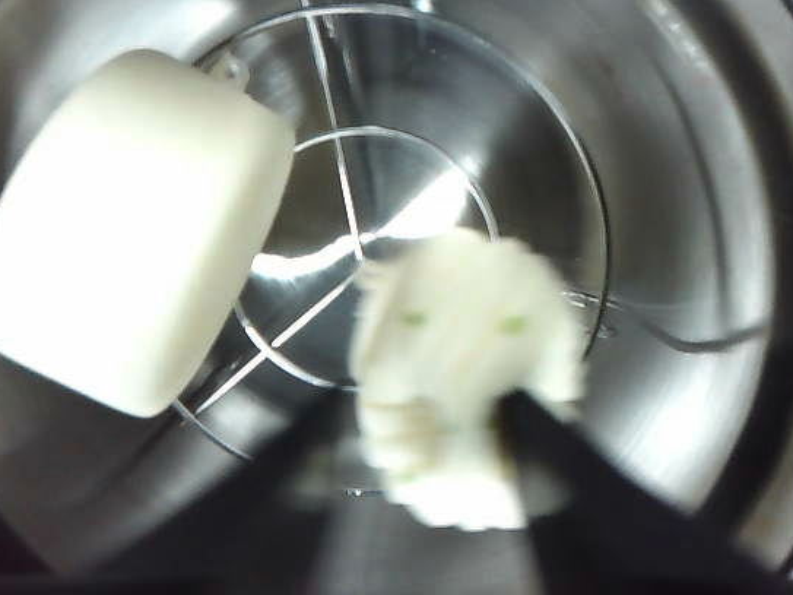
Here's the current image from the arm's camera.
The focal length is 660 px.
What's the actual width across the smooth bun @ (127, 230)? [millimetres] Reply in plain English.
The smooth bun @ (127, 230) has a width of 41 millimetres.
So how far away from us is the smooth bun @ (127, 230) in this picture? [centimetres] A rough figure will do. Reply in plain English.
From the lens, the smooth bun @ (127, 230) is about 10 centimetres away.
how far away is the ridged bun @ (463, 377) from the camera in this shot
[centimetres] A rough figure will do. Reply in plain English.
Relative to the camera, the ridged bun @ (463, 377) sits at a depth of 11 centimetres.
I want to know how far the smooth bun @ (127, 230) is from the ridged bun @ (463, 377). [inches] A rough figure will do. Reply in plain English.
The actual distance between the smooth bun @ (127, 230) and the ridged bun @ (463, 377) is close to 2 inches.
